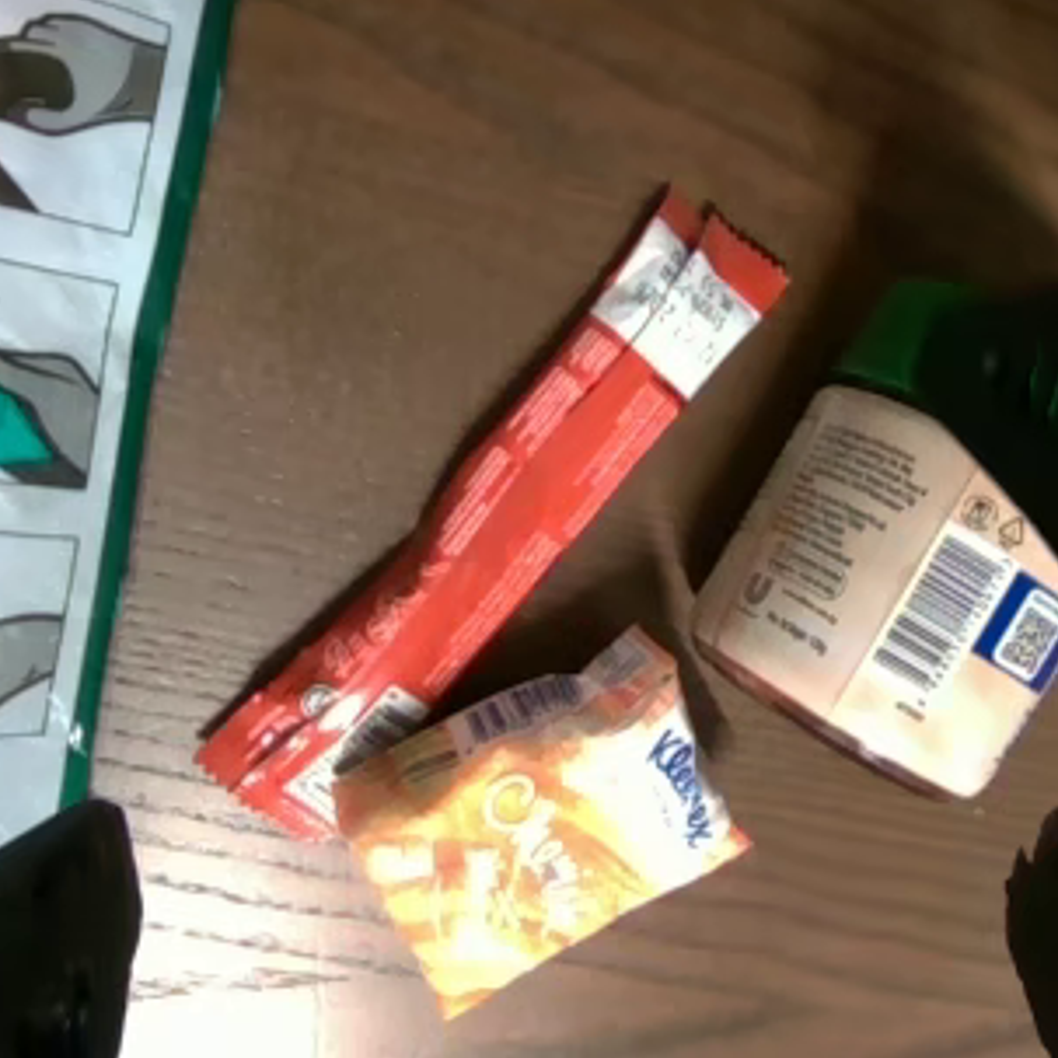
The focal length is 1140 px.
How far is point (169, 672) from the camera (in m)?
0.230
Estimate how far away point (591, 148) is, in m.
0.235
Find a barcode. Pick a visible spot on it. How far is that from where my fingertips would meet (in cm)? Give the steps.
Where the fingertips would meet: pixel (560, 868), depth ≈ 9.5 cm
Barcode: pixel (923, 644), depth ≈ 20.0 cm
Ahead = object depth − fingertip depth = 20.0 − 9.5 = 10.5 cm
Right of the fingertips ≈ 6.3 cm
Down from the fingertips ≈ -0.2 cm
Distance = √(ahead² + right² + down²) = √(10.5² + 6.3² + (-0.2)²) = 12.2 cm
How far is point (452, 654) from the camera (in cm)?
23.2
